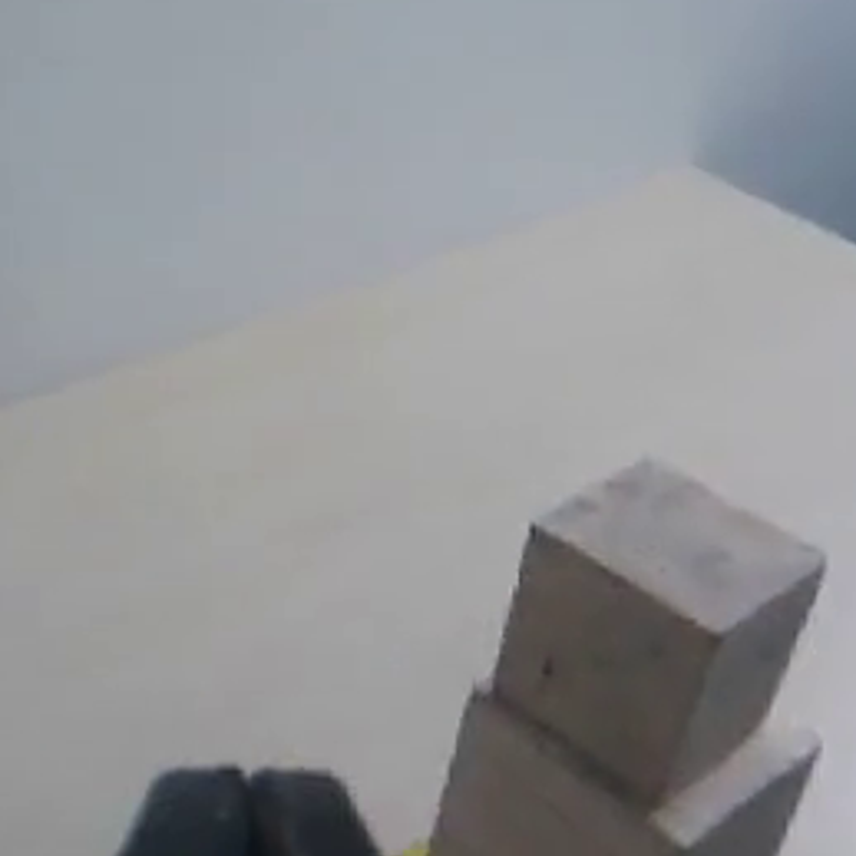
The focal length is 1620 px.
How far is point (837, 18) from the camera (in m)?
1.002
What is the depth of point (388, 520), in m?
0.690
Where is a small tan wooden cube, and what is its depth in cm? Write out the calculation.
Position in the image: (659, 613)
Edge pixels: (579, 746), (716, 500)
Span in pixels = sqrt((716 - 579)^2 + (746 - 500)^2) = 282 px
Physical span: about 4.9 cm
Distance = focal length * physical span / span in pixels = 1620 * 4.9 / 282 = 28.1 cm
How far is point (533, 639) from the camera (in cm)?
28.5
